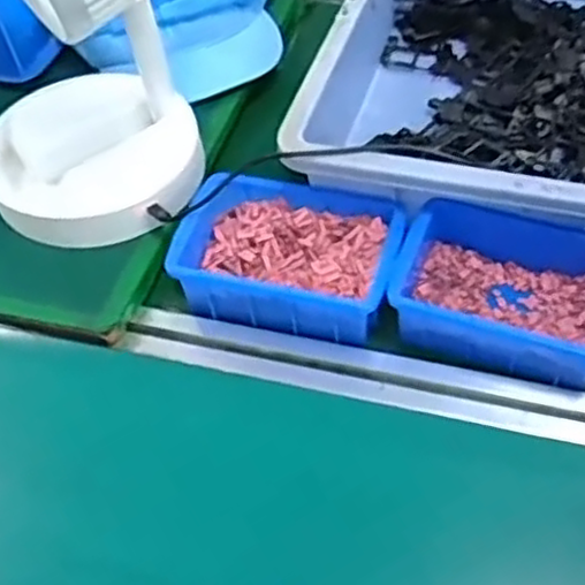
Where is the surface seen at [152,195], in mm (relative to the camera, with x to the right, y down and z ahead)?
(-96, -67, 579)

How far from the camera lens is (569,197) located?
1.621 ft

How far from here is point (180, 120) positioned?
0.62 meters

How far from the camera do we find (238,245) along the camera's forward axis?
56.9 centimetres

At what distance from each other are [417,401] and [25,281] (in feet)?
0.94

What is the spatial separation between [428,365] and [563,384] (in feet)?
0.29

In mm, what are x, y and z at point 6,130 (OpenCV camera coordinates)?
(-218, -123, 649)

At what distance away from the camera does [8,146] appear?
0.64m

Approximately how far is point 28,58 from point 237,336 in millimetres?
308

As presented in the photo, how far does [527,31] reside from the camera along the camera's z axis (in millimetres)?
679

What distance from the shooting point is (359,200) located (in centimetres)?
56.4

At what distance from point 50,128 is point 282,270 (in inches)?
8.97

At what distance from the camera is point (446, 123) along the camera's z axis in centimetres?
63.1

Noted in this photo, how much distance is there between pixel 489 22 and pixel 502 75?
67 millimetres

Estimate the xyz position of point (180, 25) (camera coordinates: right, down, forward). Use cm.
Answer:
(-8.6, -21.1, 66.3)

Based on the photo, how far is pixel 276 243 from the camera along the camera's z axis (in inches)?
22.26

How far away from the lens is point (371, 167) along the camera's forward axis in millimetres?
537
